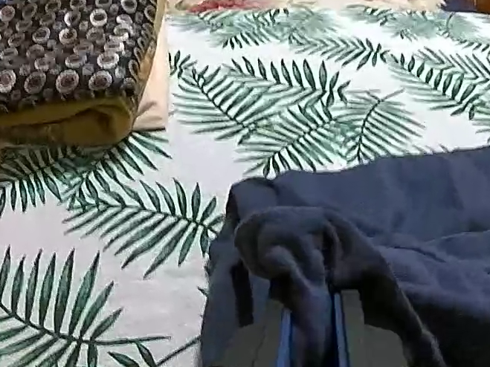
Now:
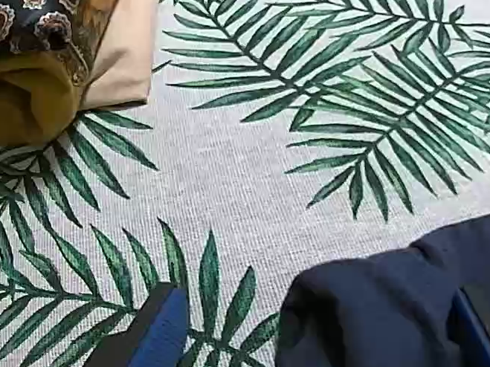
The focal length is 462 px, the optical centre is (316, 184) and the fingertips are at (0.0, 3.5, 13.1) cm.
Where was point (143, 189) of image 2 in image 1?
[164, 166]
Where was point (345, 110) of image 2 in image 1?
[266, 136]
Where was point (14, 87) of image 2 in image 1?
[101, 113]
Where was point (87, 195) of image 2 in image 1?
[136, 168]
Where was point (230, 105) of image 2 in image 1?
[208, 132]
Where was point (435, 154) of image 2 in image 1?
[309, 156]
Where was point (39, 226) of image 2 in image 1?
[112, 180]
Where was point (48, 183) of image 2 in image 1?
[115, 163]
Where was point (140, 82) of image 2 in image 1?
[162, 119]
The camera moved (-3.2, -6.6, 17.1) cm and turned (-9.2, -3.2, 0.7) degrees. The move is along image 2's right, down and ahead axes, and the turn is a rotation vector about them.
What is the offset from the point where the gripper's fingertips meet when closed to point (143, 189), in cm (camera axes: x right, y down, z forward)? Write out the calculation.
Match in image 1: (164, 166)
Lens distortion: small
Corrected for the turn = (164, 166) rotated by (9.2, 3.2, -0.7) degrees = (189, 93)
Parallax in y = 93 - 189 = -96 px
Pixels from centre = 93 - 184 = -91 px
Depth = (focal length · move down - pixels from centre · move ahead) / parallax = (462 · (-6.6) - (-91) · 17.1) / (-96) = (-3049.2 - (-1556.1)) / (-96) = -1493.1 / (-96) = 15.6 cm
Right of the camera ≈ -6.1 cm
Down from the camera ≈ 0.2 cm
From the fingertips = (right, down, depth) - fingertips = (-6.1, 0.2, 15.6) - (0.0, 3.5, 13.1) = (-6.1, -3.3, 2.5) cm
Between the fingers? no
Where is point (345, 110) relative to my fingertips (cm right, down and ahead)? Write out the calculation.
Match in image 1: (266, 136)
Lens distortion: small
Corrected for the turn = (266, 136) rotated by (9.2, 3.2, -0.7) degrees = (290, 60)
Parallax in x = 290 - 345 = -55 px
Pixels from centre = 290 - 316 = -26 px
Depth = (focal length · move right - pixels from centre · move ahead) / parallax = (462 · (-3.2) - (-26) · 17.1) / (-55) = (-1478.4 - (-444.6)) / (-55) = -1033.8 / (-55) = 18.8 cm
Right of the camera = (x - centre x) · depth / focal length = (345 - 316) · 18.8 / 462 = 1.2 cm
Down from the camera = (y - centre y) · depth / focal length = (110 - 184) · 18.8 / 462 = -3.0 cm
From the fingertips = (right, down, depth) - fingertips = (1.2, -3.0, 18.8) - (0.0, 3.5, 13.1) = (1.2, -6.5, 5.7) cm
Between the fingers? no
